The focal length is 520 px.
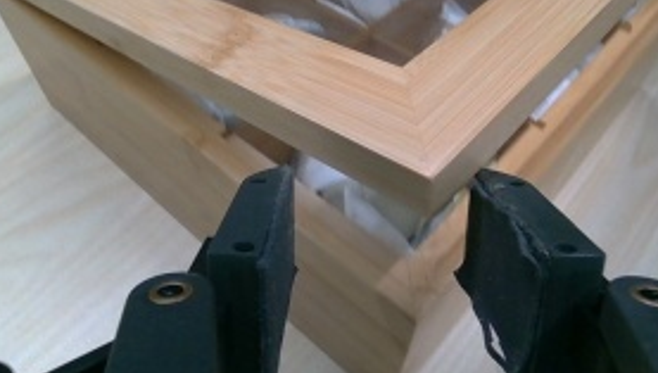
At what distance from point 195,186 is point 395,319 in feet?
0.28

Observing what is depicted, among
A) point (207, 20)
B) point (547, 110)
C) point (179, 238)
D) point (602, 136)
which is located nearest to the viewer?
point (207, 20)

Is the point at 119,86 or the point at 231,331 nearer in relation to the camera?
the point at 231,331

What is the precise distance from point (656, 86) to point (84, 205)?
30.5cm

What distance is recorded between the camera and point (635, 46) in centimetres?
18.7

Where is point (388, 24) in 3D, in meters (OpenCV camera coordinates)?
(0.023, -0.062, 0.197)

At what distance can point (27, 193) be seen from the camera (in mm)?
239

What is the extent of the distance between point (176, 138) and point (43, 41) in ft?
0.30

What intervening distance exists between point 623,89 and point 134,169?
8.28 inches

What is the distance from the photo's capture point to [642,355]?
0.190 feet

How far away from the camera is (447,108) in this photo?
0.09 meters

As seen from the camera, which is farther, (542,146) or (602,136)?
(602,136)

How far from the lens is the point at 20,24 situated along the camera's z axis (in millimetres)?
221

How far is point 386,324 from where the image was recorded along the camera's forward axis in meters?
0.14

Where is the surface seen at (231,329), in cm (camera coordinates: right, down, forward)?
(-1.4, 2.1, 7.6)

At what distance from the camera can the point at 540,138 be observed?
0.16 meters

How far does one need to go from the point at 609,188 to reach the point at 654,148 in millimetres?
40

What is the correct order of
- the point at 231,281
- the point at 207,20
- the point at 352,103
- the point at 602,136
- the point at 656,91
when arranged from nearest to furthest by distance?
the point at 231,281 < the point at 352,103 < the point at 207,20 < the point at 602,136 < the point at 656,91

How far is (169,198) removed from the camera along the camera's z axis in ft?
0.71

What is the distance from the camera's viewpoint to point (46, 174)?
9.70 inches

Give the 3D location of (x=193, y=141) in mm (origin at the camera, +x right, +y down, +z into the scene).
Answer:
(-41, -14, 158)

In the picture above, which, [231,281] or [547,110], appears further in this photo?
[547,110]

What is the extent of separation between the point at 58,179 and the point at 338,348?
159 mm
